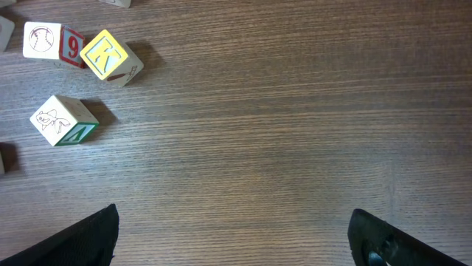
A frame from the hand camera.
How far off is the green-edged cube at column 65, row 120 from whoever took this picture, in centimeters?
18.9 centimeters.
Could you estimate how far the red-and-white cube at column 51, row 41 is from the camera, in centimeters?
19.0 centimeters.
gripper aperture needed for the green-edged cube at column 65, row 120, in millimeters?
42 millimeters.
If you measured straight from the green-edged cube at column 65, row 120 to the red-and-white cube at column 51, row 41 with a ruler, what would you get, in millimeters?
64 millimeters.
